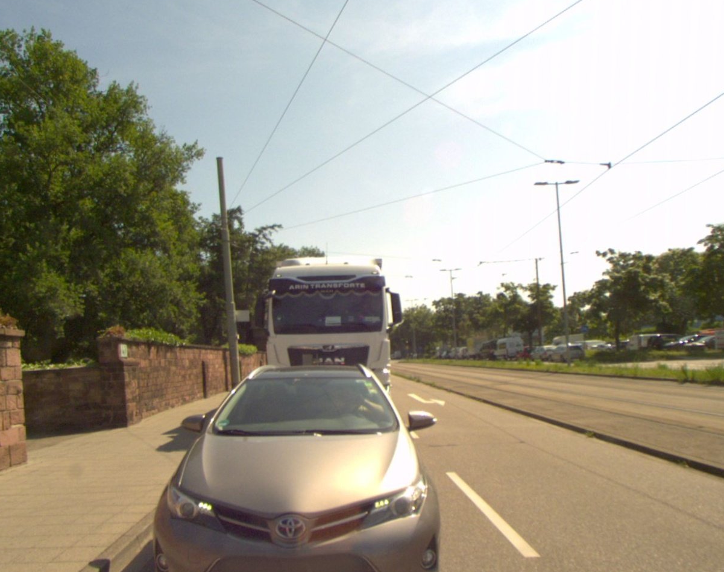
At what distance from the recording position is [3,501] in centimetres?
589

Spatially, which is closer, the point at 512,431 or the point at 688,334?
the point at 512,431

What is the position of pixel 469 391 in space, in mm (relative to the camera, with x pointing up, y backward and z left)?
(-4141, -21020, -4095)

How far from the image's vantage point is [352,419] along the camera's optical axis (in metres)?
4.73

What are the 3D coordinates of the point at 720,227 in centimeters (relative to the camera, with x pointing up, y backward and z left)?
(396, -4243, -2606)

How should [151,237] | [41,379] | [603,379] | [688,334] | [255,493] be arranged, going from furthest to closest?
[688,334] > [151,237] > [603,379] > [41,379] > [255,493]

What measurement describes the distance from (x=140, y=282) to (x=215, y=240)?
931 centimetres

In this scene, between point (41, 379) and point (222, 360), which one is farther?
point (222, 360)

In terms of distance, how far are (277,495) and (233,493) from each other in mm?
253

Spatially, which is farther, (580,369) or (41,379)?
(580,369)

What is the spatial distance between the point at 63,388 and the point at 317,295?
6.65 metres

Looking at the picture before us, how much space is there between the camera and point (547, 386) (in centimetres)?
2096

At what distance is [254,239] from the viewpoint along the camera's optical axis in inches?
1518

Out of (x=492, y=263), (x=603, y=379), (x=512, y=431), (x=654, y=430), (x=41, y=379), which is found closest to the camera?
(x=654, y=430)

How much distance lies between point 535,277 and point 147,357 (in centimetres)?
5826

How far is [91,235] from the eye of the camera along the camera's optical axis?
1274 inches

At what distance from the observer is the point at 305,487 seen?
3143 millimetres

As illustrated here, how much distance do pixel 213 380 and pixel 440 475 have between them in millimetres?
15711

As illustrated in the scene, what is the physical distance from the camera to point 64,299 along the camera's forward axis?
2299cm

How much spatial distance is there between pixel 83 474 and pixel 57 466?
1053 millimetres

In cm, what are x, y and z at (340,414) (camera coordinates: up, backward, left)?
(-116, -479, 20)

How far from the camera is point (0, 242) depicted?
2966cm

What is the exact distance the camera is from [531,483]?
6.72 m
